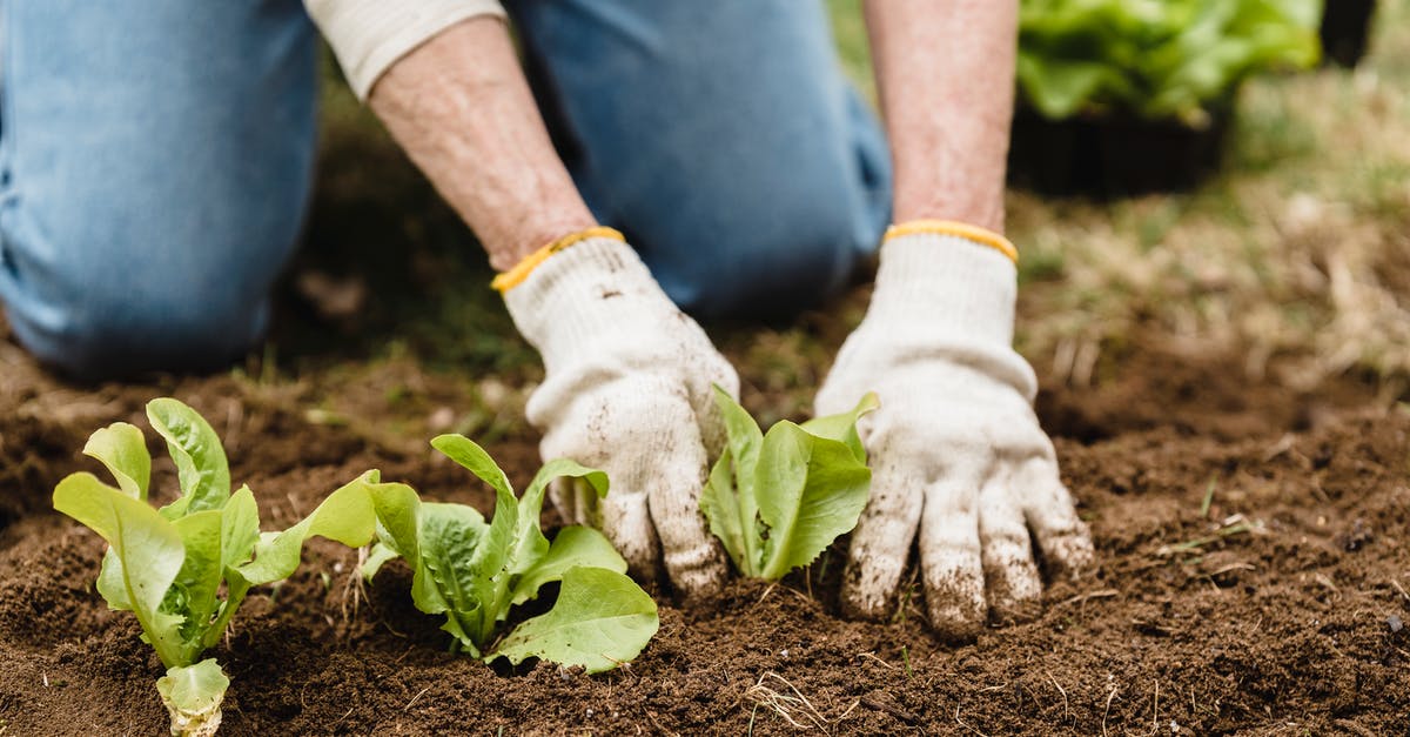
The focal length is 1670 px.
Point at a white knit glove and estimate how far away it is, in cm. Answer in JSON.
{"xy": [949, 440], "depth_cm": 83.7}
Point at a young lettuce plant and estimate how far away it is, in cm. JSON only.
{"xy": [189, 548], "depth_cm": 72.9}
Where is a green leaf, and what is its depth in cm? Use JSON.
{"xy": [132, 554], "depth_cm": 70.8}
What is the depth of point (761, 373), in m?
1.137
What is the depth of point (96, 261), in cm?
106.6
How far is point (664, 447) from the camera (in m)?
0.830
